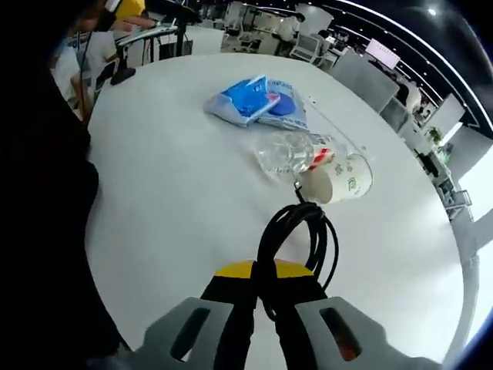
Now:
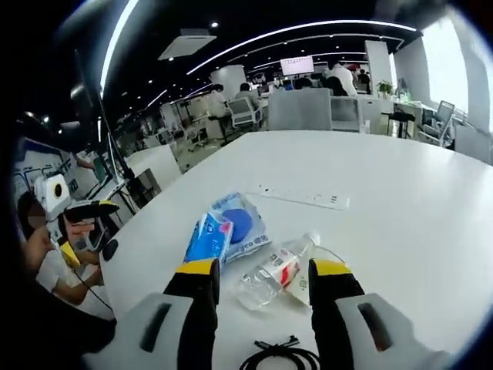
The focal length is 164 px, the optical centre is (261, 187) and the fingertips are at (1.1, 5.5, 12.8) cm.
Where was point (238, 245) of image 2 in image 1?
[276, 116]
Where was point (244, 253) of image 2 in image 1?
[282, 123]
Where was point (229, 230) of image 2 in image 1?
[275, 101]
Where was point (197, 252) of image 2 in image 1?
[237, 95]
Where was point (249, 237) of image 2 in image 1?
[289, 117]
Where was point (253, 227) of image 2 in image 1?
[295, 114]
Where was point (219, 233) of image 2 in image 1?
[263, 97]
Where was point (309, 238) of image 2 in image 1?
[345, 148]
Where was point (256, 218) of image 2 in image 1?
[300, 110]
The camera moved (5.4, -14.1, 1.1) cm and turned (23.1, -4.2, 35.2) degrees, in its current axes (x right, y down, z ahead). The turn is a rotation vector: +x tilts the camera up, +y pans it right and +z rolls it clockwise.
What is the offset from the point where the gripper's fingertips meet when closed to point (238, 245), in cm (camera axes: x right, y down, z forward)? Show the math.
Same point in image 1: (276, 116)
Lens distortion: too large to triangulate
Estimated depth: about 33.2 cm
Right of the camera: about -5.0 cm
Down from the camera: about 12.4 cm
Offset = (right, down, depth) - fingertips = (-5.0, 12.4, 33.2) - (1.1, 5.5, 12.8) = (-6.1, 6.9, 20.4) cm
Would closing now pinch that exact spot? no
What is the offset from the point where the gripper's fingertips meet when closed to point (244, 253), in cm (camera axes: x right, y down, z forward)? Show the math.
Same point in image 1: (282, 123)
Lens distortion: too large to triangulate
Estimated depth: about 30.5 cm
Right of the camera: about -3.4 cm
Down from the camera: about 13.0 cm
Offset = (right, down, depth) - fingertips = (-3.4, 13.0, 30.5) - (1.1, 5.5, 12.8) = (-4.5, 7.5, 17.7) cm
Would closing now pinch that exact spot? no
